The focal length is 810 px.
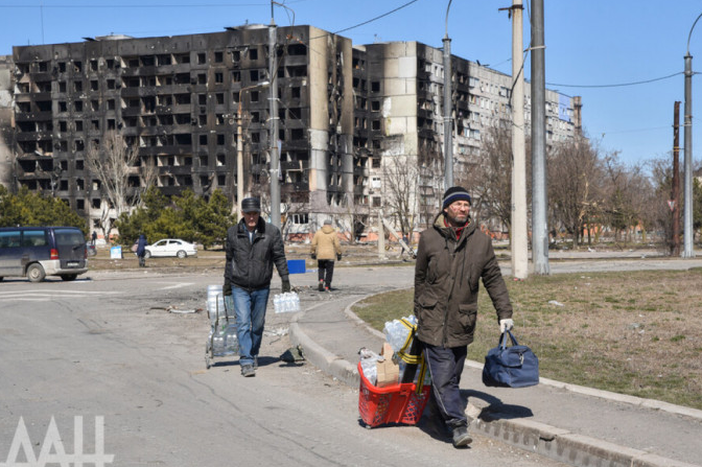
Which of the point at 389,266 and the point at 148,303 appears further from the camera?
the point at 389,266

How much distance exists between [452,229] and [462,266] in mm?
299

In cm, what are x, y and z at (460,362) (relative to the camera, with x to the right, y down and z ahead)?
(85, 100, 634)

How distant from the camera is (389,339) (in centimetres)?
694

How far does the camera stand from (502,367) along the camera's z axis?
6161 millimetres

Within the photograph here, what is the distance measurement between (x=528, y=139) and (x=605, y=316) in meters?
49.8

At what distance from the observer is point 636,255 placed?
1791 inches

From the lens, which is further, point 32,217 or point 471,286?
point 32,217

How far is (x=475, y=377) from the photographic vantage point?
844 centimetres

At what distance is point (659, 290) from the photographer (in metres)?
18.4

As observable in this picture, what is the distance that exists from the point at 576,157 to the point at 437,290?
54.9 meters

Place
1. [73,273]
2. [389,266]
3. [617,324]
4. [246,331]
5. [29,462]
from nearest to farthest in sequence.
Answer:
[29,462]
[246,331]
[617,324]
[73,273]
[389,266]

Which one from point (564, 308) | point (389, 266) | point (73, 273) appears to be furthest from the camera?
point (389, 266)

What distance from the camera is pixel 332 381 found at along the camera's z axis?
923 centimetres

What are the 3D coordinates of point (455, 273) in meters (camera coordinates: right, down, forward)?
(0.80, 0.30, 6.18)

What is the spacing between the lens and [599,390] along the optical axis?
7453 mm

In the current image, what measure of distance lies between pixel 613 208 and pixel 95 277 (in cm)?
4137

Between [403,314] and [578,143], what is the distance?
51.2 m

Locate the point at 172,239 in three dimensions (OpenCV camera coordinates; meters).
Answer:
(-13.16, 0.46, 60.32)

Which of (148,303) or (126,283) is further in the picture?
(126,283)

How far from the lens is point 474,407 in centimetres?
694

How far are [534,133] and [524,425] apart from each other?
14583 mm

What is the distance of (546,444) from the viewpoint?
19.8 ft
